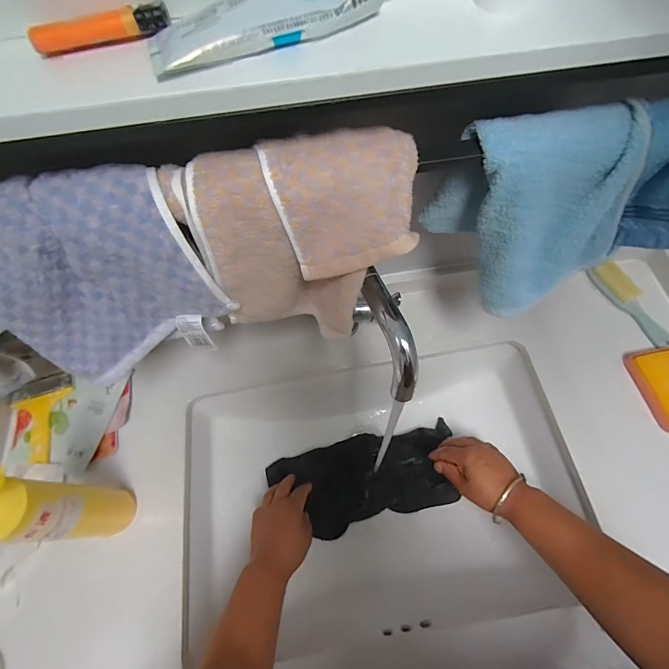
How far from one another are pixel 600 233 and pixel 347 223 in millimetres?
252

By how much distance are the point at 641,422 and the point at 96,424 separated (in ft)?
2.52

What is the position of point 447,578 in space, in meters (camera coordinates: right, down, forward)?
(0.163, 0.353, 0.542)

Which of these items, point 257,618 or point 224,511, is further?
point 224,511

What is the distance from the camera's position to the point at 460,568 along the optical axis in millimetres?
546

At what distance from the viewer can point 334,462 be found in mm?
637

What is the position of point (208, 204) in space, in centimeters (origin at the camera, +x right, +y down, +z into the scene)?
(-9.3, -9.5, 27.5)

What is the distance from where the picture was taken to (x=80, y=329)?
13.32 inches

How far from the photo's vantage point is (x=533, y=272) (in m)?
0.37

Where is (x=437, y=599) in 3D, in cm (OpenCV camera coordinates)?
(14.5, 37.4, 53.0)

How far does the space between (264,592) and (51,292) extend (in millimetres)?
344

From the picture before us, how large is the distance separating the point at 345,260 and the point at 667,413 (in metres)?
0.51

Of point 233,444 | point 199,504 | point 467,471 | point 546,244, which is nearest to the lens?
point 546,244

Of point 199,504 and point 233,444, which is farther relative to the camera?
point 233,444

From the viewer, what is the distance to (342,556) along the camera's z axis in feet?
1.87

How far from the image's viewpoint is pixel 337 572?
21.83 inches

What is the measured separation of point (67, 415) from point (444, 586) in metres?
0.60

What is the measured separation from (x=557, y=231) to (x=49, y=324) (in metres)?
0.45

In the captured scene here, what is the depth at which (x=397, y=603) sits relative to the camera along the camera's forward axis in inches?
20.86

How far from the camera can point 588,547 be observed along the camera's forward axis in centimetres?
36.5

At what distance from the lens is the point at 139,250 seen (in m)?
0.29

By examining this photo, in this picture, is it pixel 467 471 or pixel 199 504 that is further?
pixel 199 504

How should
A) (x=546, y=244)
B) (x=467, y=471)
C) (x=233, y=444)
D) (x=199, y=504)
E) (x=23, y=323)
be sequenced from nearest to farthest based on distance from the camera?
(x=23, y=323), (x=546, y=244), (x=467, y=471), (x=199, y=504), (x=233, y=444)
